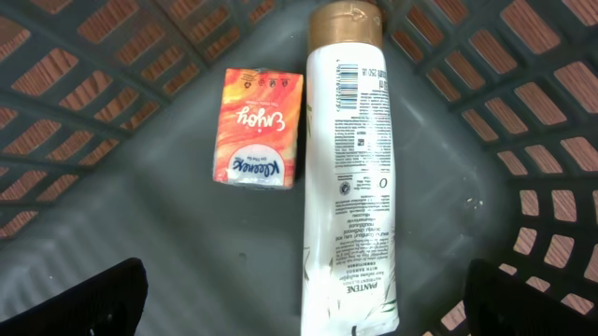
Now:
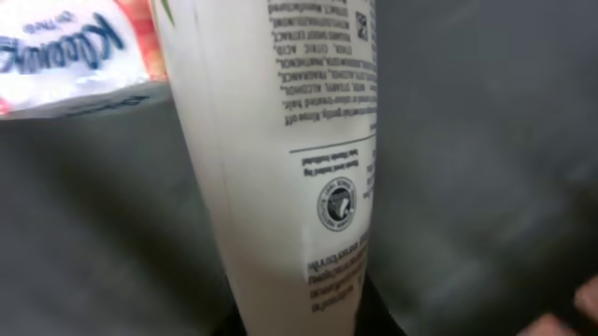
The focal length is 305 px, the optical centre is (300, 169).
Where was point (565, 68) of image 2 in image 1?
[427, 195]
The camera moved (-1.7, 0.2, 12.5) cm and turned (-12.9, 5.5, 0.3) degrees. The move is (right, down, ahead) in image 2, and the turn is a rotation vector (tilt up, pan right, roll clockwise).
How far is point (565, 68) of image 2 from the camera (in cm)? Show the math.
Same point in image 1: (427, 195)
Lens distortion: small
With the camera's turn undone = (427, 195) rotated by (12.9, -5.5, -0.3) degrees = (394, 126)
Shift in x = 394 - 565 = -171 px
Pixels from centre = 394 - 300 = 94 px
Depth = (focal length × move right - pixels from centre × move ahead) / shift = (305 × (-1.7) - 94 × 12.5) / (-171) = (-518.5 - 1175) / (-171) = -1693.5 / (-171) = 9.9 cm
